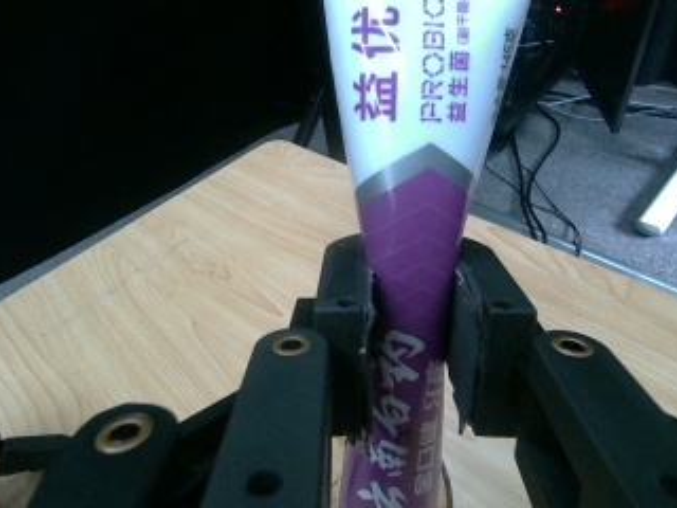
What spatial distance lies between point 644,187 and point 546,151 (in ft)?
1.03

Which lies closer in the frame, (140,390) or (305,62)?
(140,390)

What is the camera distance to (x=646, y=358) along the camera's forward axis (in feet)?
1.00

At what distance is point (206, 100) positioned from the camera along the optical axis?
1076mm

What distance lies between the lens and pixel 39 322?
415mm

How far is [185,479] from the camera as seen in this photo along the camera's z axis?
61 millimetres

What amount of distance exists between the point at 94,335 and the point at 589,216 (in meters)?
1.25

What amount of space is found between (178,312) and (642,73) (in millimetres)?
1887

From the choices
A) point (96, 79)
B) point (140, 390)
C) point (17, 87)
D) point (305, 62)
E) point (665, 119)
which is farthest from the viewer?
point (665, 119)

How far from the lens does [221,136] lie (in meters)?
1.15

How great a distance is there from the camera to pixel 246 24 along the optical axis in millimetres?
1114

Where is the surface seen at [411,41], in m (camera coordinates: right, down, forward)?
(0.012, -0.034, 0.073)

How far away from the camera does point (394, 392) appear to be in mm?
90

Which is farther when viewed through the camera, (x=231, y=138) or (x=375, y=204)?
(x=231, y=138)

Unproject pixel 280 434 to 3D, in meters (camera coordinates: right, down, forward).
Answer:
(-0.007, 0.021, 0.055)

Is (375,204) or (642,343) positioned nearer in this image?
(375,204)

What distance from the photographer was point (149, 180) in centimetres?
100.5

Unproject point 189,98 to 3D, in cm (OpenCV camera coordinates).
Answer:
(-33.0, -34.6, 103.5)

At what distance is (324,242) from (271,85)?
0.95 metres

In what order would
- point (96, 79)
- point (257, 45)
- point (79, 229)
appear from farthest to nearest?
point (257, 45) > point (79, 229) > point (96, 79)

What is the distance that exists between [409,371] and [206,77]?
3.616 feet

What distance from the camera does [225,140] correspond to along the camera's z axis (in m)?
1.17

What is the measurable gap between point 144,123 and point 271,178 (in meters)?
0.56
